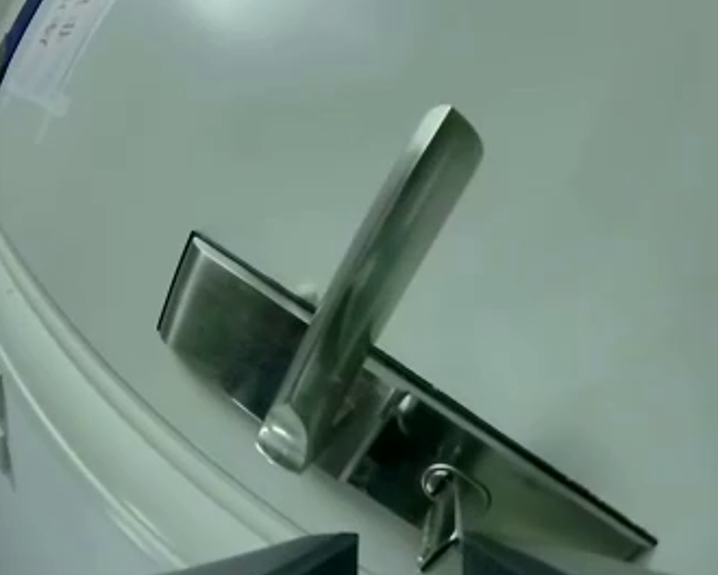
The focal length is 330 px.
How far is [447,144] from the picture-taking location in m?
0.090

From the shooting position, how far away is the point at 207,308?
18.1 cm

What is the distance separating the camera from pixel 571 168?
13.6 centimetres

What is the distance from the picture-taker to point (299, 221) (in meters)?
0.176

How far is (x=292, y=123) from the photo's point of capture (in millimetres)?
181

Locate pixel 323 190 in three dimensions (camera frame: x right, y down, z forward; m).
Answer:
(-0.018, -0.049, 0.173)

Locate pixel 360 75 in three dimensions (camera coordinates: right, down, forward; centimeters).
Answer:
(-0.2, -11.3, 17.1)

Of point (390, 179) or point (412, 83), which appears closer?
point (390, 179)

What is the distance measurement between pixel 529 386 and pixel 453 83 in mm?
153

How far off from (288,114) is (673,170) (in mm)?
198

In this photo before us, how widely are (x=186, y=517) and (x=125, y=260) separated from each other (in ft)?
0.617

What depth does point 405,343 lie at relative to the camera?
15.5cm

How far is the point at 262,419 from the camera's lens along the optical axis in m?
0.168

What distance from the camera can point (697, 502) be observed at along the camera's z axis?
98mm

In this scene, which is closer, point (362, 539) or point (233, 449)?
point (362, 539)

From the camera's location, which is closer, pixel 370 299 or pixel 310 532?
pixel 370 299

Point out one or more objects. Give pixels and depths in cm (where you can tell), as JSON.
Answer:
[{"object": "lock plate", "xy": [582, 499], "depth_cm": 11.6}, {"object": "key", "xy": [442, 515]}]

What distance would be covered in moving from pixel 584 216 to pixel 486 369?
0.085m
